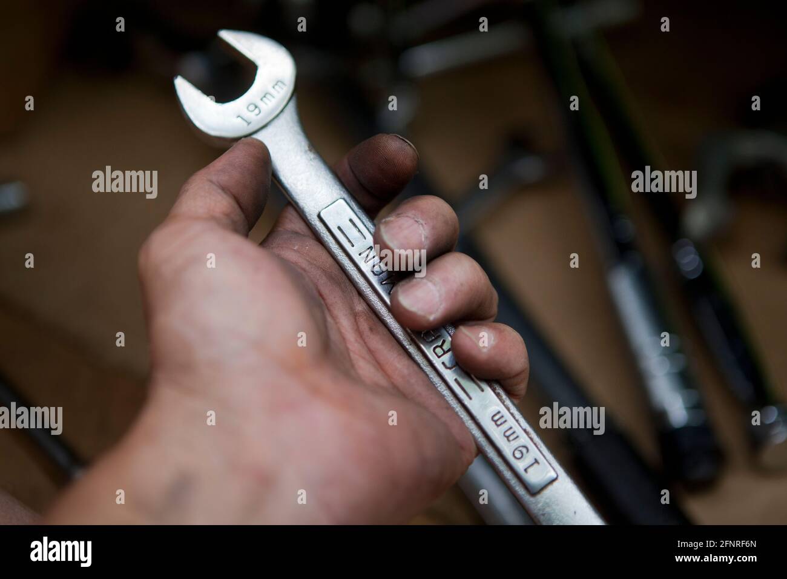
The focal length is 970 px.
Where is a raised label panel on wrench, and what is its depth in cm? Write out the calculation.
Position in the image: (445, 358)
Edges: (329, 206), (546, 485)
Apparent span = sqrt((546 - 329)**2 + (485 - 206)**2) = 353 px
Physical span ~ 11.8 cm
Depth = focal length * physical span / apparent span = 970 * 11.8 / 353 = 32.4 cm
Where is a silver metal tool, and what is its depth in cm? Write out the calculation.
Position in the image: (375, 282)
Edges: (222, 34), (568, 522)
Apparent span = sqrt((568 - 222)**2 + (522 - 34)**2) = 598 px
Physical span ~ 20.5 cm
Depth = focal length * physical span / apparent span = 970 * 20.5 / 598 = 33.3 cm
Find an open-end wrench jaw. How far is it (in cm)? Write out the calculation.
Position in the image: (252, 101)
Edges: (198, 129), (288, 52)
Apparent span = sqrt((288 - 198)**2 + (129 - 52)**2) = 118 px
Physical span ~ 4.1 cm
Depth = focal length * physical span / apparent span = 970 * 4.1 / 118 = 33.7 cm
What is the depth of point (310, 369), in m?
0.293
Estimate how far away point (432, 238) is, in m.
0.323
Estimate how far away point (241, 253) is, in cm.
29.9
